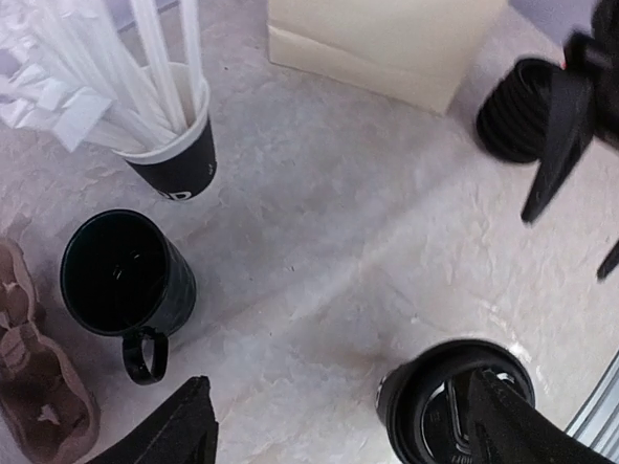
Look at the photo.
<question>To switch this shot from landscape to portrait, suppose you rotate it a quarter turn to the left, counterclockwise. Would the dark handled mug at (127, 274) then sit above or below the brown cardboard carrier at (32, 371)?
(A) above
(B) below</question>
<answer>(A)</answer>
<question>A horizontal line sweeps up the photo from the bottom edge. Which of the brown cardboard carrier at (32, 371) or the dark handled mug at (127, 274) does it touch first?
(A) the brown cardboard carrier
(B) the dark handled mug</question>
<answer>(A)</answer>
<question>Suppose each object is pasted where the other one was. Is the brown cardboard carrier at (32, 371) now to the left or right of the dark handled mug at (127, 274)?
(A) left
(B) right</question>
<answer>(B)</answer>
